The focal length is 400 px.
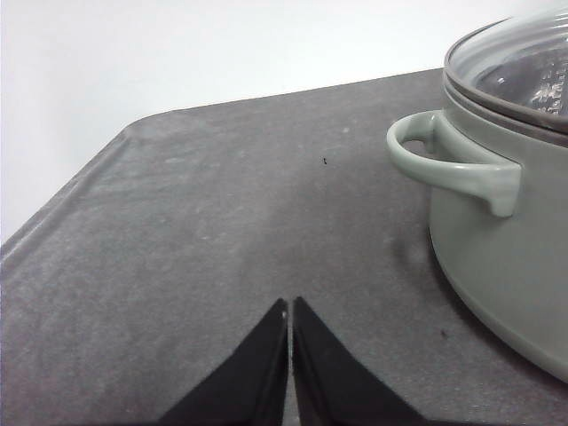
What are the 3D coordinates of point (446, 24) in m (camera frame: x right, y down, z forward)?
(0.245, -0.304, 0.655)

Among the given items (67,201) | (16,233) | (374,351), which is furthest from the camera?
(67,201)

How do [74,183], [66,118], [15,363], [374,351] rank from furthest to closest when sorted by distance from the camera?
[66,118] > [74,183] > [15,363] > [374,351]

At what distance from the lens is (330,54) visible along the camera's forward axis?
68.7cm

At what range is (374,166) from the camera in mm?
447

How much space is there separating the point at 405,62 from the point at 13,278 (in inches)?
24.90

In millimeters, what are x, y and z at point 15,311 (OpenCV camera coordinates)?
(-237, 84, 342)

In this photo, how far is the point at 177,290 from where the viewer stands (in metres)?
0.330

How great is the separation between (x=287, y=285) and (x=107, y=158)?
44.2cm

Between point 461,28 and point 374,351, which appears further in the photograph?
point 461,28

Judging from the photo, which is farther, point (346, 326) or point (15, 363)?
point (15, 363)

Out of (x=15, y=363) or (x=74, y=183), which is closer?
(x=15, y=363)

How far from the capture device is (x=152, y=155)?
0.596 meters

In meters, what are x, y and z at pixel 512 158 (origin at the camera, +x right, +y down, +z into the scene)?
(0.087, -0.022, 0.163)

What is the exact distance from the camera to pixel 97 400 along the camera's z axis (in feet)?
0.840

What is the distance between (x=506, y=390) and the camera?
0.216 m

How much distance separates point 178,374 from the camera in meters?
0.262

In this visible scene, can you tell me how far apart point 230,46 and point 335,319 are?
22.12 inches

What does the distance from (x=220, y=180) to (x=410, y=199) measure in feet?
0.741

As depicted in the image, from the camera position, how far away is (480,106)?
0.178m

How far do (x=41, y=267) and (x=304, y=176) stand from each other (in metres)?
0.281

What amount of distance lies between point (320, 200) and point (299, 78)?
375 mm

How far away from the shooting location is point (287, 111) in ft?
2.176
